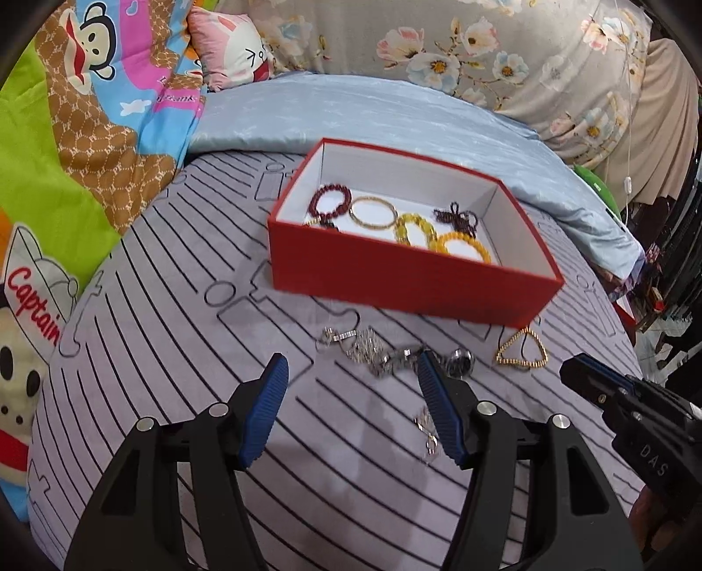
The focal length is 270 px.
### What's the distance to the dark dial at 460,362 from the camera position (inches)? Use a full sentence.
In camera coordinates, the dark dial at 460,362 has a depth of 6.9 inches.

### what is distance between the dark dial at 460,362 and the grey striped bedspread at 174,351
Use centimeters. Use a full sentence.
The straight-line distance between the dark dial at 460,362 and the grey striped bedspread at 174,351 is 20.2 centimeters.

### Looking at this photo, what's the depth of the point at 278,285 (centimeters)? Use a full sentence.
The camera is separated from the point at 278,285 by 20.1 centimeters.

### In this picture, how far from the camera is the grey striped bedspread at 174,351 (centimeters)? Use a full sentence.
Seen from the camera, the grey striped bedspread at 174,351 lies at a depth of 15.6 centimeters.

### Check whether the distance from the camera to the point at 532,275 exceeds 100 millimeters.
Yes.

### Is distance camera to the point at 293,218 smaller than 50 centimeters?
Yes.

